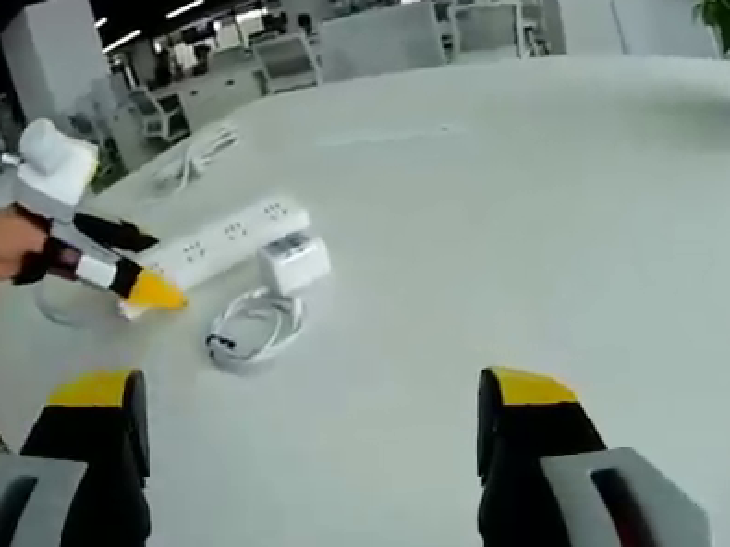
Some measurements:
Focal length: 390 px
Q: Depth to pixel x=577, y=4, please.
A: 1.813 meters
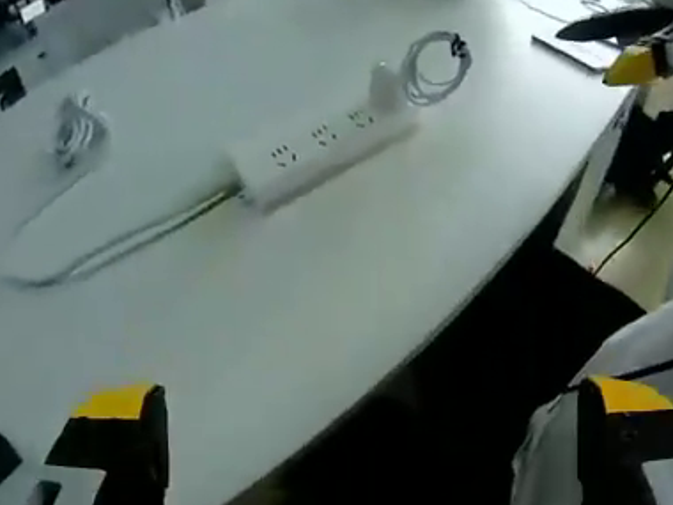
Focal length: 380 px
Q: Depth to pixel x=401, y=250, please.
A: 0.279 meters
